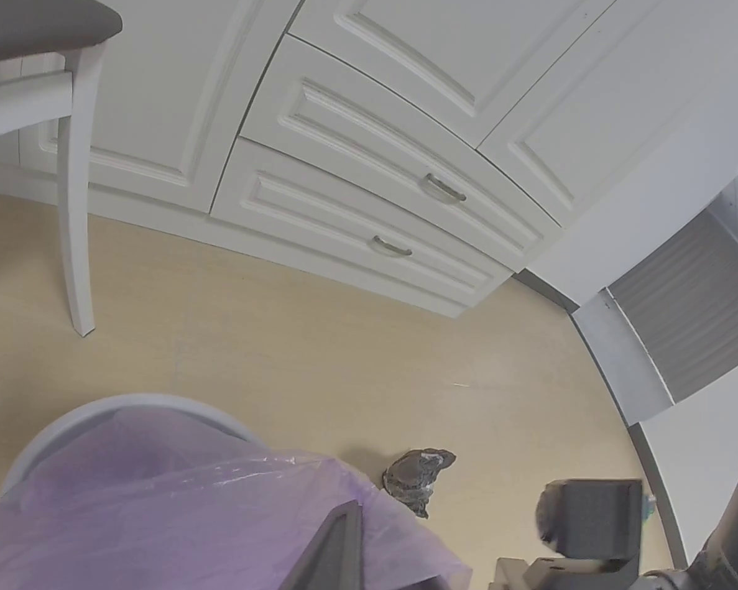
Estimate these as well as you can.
Compared with the spot at pixel column 99, row 332, is the spot at pixel column 599, row 87 farther from the camera?
=> yes
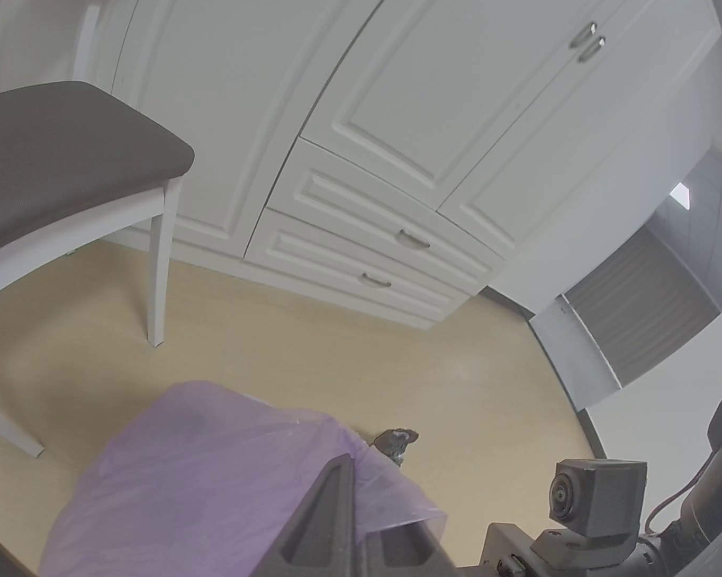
Compared with the spot at pixel column 253, row 150, is the spot at pixel column 200, row 90 farther from the camera?
=> no
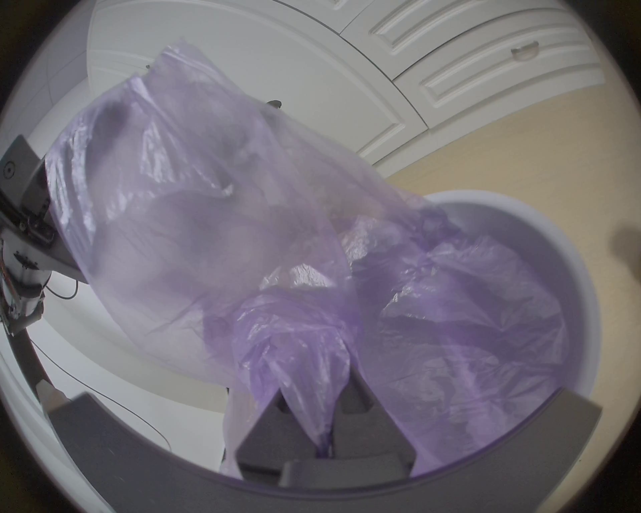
Compared with the spot at pixel column 363, row 155, is the spot at pixel column 411, row 119 farther from the camera?
=> no
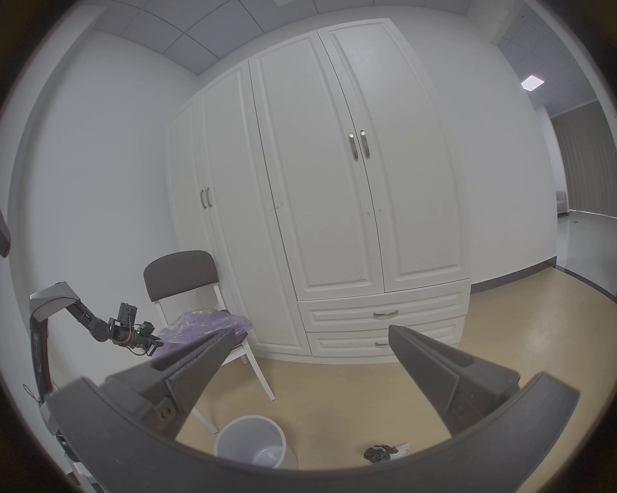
Compared with the spot at pixel column 368, row 206, is the spot at pixel column 251, row 265 farther from the camera?
=> yes
